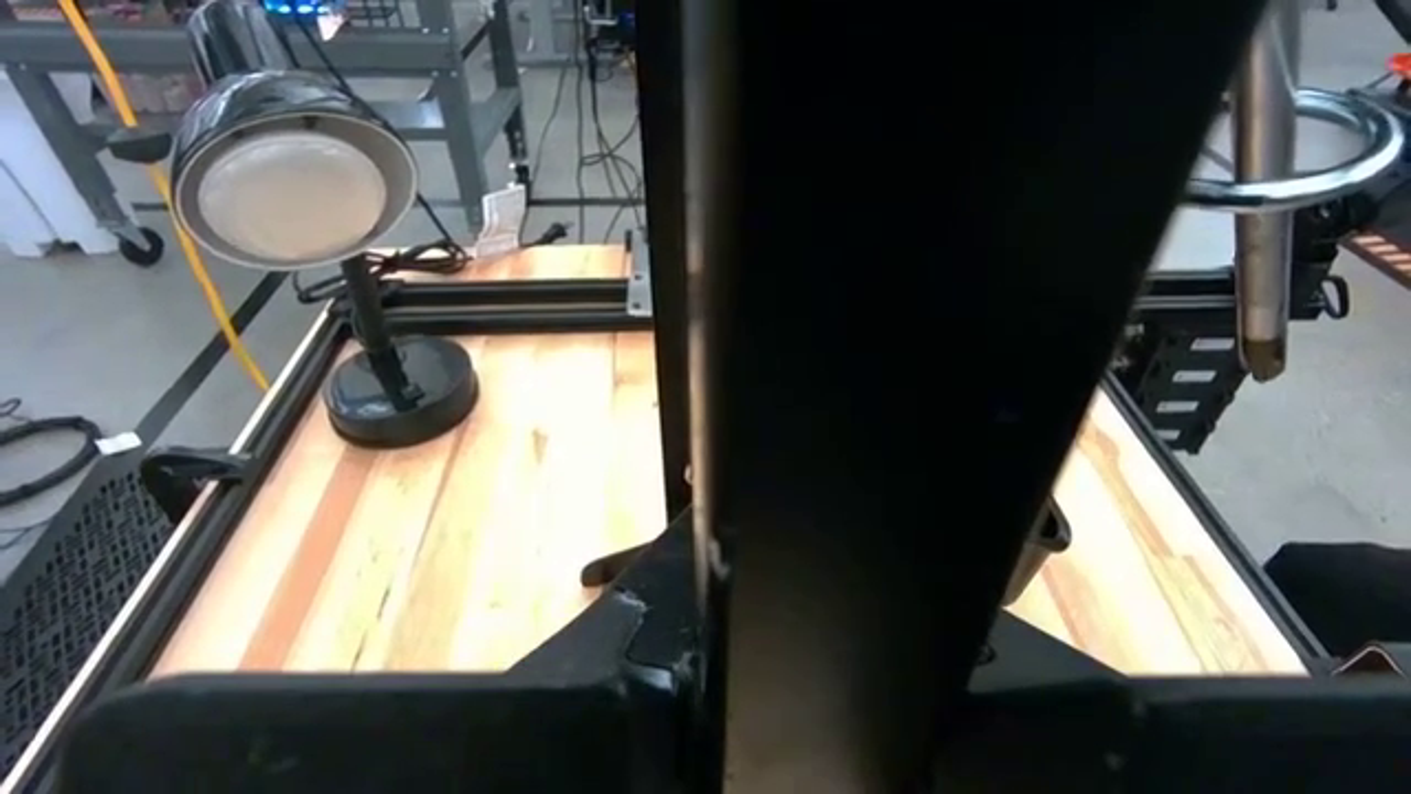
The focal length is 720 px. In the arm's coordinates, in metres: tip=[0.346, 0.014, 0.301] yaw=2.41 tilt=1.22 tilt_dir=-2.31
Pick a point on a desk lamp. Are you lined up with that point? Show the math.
Desk lamp: pixel (292, 162)
Where the gripper would land if lowered vertically: below the image
Offset right in the image ≈ -0.248 m
Offset up in the image ≈ 0.321 m
Image right, in the arm's axes = (cos(yaw), sin(yaw)) = (cos(2.41), sin(2.41)) = (-0.744, 0.668)
Image up, in the arm's axes = (-sin(yaw), cos(yaw)) = (-0.668, -0.744)
Move = offset right × image right + offset up × image up = -0.248 × (-0.744, 0.668) + 0.321 × (-0.668, -0.744) = (-0.030, -0.404) m
Goal = tip + move = (0.346, 0.014) + (-0.030, -0.404) = (0.316, -0.390) m
Distance to move = √((-0.030)² + (-0.404)²) = 0.405 m
Lined up (within 0.02 m)? 0.405 ≥ 0.02, so no
